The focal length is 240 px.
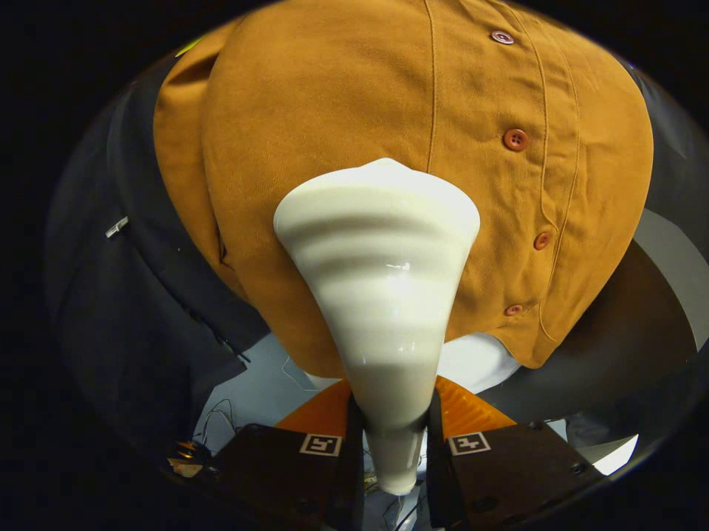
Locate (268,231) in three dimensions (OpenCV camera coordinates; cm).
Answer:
(-5.2, -2.3, 13.7)

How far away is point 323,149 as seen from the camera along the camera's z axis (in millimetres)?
116

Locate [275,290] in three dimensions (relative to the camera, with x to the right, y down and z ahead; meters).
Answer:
(-0.052, 0.018, 0.151)

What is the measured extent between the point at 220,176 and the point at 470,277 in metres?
0.176

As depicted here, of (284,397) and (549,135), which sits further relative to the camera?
(284,397)

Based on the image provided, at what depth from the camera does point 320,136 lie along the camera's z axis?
0.365 feet

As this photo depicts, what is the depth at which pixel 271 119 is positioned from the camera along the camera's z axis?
0.344ft

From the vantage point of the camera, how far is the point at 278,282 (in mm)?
149

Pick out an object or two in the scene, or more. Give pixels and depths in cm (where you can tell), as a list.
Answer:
- small silvery clip [117, 226]
- mustard-brown shirt [331, 111]: 10.2 cm
- pale floor [250, 391]
- cream garment steamer [379, 295]
- square black-and-white marker [320, 445]
- white underlayer [475, 361]

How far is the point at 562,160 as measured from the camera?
0.317 feet

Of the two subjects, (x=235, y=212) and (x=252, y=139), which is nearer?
(x=252, y=139)

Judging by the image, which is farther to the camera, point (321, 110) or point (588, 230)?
point (588, 230)

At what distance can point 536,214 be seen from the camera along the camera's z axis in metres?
0.124

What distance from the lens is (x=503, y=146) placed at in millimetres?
102

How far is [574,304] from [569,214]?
11.5 centimetres

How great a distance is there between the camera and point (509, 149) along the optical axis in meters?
0.103

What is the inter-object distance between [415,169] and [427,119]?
3.4 centimetres

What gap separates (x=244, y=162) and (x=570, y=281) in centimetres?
27.5
